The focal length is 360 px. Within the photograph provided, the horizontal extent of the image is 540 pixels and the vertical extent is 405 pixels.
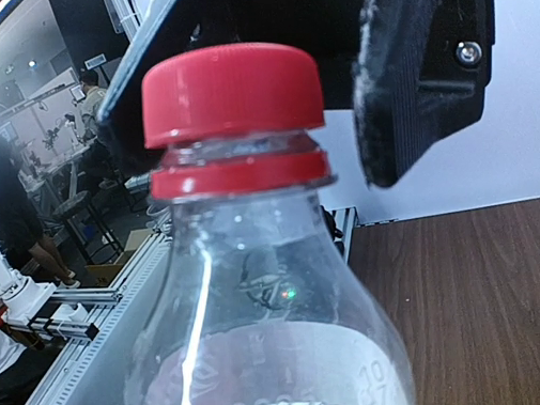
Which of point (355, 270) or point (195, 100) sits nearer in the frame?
point (195, 100)

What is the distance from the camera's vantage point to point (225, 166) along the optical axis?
2.12 inches

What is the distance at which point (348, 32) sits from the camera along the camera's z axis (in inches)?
4.28

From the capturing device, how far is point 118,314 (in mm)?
704

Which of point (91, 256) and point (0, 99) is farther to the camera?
point (0, 99)

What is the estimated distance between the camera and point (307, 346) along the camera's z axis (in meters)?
0.051

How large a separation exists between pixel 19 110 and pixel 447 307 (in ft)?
12.704

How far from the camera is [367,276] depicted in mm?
564

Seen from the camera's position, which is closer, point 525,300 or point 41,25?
point 525,300

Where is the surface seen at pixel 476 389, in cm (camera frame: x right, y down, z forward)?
(23.7, 21.0, 32.9)

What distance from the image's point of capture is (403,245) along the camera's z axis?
59.6 cm

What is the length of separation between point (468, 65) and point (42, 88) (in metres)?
4.040

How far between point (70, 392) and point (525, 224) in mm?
865

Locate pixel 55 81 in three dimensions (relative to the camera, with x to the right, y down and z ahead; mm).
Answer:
(-2178, -1256, 3119)

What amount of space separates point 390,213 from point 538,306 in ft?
1.218

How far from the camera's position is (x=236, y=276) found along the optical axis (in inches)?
2.10

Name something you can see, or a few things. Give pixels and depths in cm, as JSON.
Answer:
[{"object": "cap", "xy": [232, 94], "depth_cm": 5.5}]

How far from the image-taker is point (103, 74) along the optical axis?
73.2 cm
